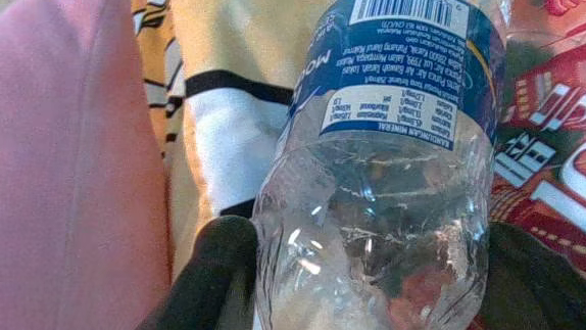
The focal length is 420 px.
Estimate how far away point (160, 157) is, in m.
0.194
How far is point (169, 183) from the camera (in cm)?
19.1
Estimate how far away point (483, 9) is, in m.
0.108
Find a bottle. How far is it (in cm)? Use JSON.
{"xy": [377, 210], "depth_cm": 8.7}
